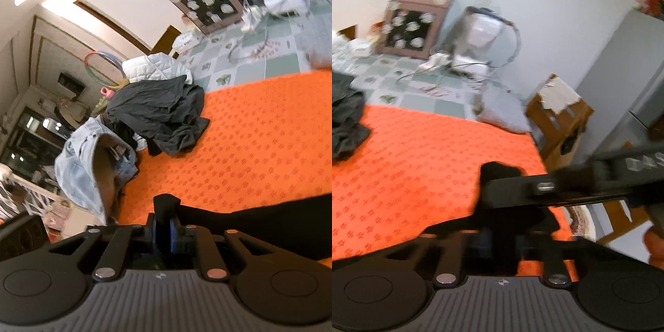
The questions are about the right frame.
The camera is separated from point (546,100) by 1151 mm.
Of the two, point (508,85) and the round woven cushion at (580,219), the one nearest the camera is the round woven cushion at (580,219).
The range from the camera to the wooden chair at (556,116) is 1097 mm.
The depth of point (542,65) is 1119 mm.
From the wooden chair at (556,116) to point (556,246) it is 1117 mm.
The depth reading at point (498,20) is 610 mm.
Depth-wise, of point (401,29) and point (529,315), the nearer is point (529,315).
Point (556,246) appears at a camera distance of 83 mm.
